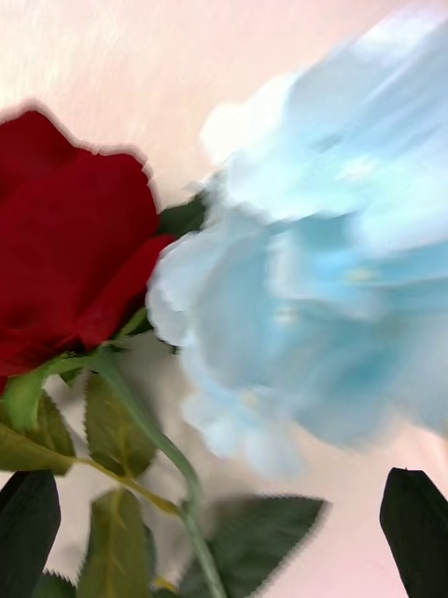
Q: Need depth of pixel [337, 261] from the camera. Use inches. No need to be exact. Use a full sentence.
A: The distance from the camera to pixel [337, 261] comes out to 3 in.
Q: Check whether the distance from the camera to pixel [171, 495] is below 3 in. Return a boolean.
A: false
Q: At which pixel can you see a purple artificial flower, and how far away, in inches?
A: There isn't a purple artificial flower in this view.
